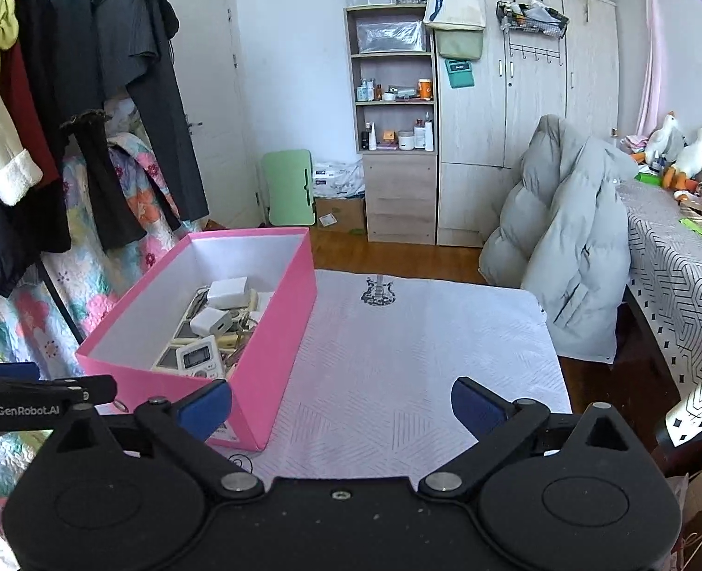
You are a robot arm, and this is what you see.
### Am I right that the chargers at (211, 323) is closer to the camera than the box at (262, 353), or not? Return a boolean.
false

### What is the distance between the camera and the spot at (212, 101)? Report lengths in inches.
70.5

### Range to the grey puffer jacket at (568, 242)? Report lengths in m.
0.688

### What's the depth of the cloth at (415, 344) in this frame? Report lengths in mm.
419

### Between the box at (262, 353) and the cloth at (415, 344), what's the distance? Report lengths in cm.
19.9

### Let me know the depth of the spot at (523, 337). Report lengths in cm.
41.4

